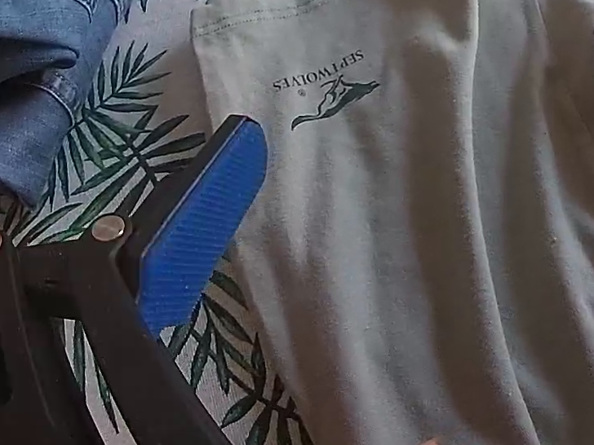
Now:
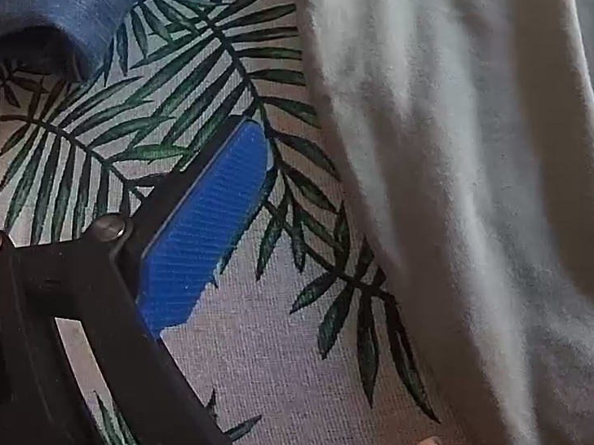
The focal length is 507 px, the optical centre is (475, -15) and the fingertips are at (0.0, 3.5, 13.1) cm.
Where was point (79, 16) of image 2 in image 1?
[12, 162]
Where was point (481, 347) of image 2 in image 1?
out of view
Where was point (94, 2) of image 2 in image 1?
[24, 146]
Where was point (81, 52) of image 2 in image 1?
[20, 192]
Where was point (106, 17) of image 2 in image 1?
[39, 156]
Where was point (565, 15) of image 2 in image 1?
[459, 152]
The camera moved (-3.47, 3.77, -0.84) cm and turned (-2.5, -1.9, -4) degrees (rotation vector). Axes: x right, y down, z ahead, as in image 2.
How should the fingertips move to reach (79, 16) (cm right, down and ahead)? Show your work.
Same point in image 1: (12, 162)
Lens distortion: too large to triangulate
Depth ≈ 13.6 cm
Right of the camera ≈ -13.8 cm
Down from the camera ≈ 1.1 cm
Offset = (right, down, depth) - fingertips = (-13.8, 1.1, 13.6) - (0.0, 3.5, 13.1) = (-13.8, -2.4, 0.5) cm
If I closed now, would that point be between the fingertips? no
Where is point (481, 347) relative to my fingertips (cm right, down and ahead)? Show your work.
Same point in image 1: out of view, so can't triangulate
Depth ≈ 10.2 cm
Right of the camera ≈ 0.1 cm
Down from the camera ≈ 9.0 cm
Offset = (right, down, depth) - fingertips = (0.1, 9.0, 10.2) - (0.0, 3.5, 13.1) = (0.1, 5.5, -2.9) cm
If I closed now, would that point be between the fingertips? no
